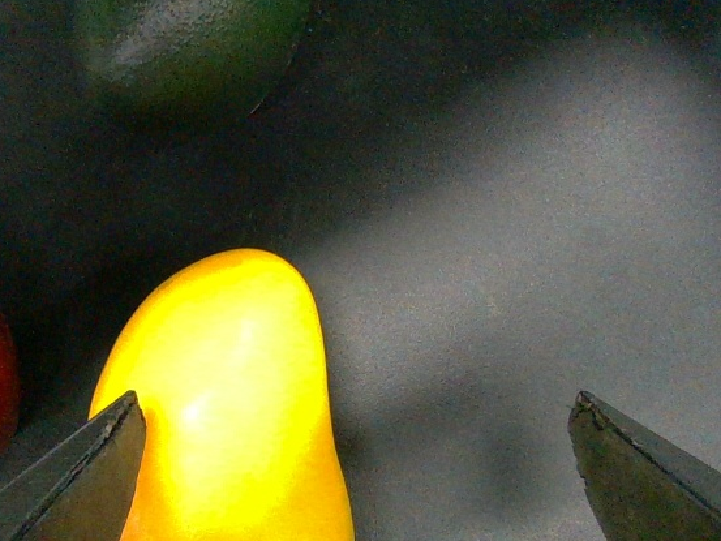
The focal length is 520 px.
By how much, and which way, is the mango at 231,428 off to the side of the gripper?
22 millimeters left
